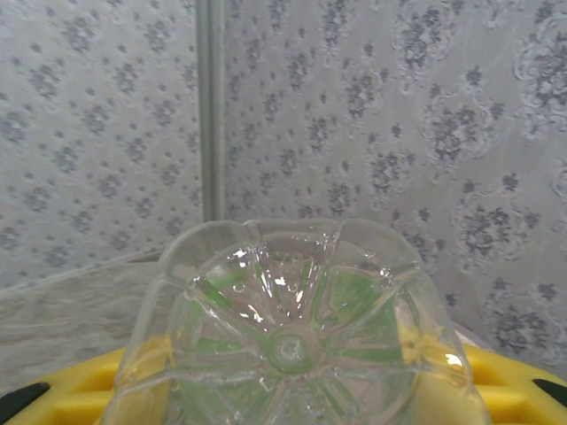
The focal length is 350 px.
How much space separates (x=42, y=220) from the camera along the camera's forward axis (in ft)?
2.02

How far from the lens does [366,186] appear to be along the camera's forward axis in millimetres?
393

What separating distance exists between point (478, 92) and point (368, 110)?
117 mm

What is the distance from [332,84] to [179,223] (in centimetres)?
51.3

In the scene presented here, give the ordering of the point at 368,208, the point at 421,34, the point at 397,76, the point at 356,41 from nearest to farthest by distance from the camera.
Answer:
1. the point at 421,34
2. the point at 397,76
3. the point at 356,41
4. the point at 368,208

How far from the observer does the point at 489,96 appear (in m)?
0.26

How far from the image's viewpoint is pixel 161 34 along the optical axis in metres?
0.57

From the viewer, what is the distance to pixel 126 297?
25.23 inches

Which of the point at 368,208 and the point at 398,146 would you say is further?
the point at 368,208

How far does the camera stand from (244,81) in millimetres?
566

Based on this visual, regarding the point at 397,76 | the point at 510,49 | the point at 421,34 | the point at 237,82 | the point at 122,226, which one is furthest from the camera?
the point at 122,226

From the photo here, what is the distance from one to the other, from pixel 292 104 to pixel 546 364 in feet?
1.28

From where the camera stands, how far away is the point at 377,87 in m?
0.35

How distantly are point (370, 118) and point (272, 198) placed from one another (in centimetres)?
25.6

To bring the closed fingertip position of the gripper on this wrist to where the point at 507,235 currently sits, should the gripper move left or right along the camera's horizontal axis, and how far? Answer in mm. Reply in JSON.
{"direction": "right", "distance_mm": 177}

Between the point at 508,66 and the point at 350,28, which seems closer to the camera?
the point at 508,66

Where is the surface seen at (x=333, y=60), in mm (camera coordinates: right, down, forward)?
(55, -172, 390)

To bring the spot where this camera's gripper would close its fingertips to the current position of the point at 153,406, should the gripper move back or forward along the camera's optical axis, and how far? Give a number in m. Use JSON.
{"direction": "back", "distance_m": 0.036}

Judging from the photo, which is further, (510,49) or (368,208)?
(368,208)

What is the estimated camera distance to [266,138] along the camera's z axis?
0.55m

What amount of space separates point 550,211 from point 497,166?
0.05m

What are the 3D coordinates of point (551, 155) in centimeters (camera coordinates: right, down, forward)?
(18.5, -4.0, 23.7)

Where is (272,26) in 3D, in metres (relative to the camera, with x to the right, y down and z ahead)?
(-0.017, -0.255, 0.469)

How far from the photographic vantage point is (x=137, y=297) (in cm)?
64.4

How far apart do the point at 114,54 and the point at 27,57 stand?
0.12 meters

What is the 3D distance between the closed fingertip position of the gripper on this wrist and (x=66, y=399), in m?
0.05

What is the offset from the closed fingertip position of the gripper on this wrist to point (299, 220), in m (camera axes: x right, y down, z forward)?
(0.021, -0.025, 0.437)
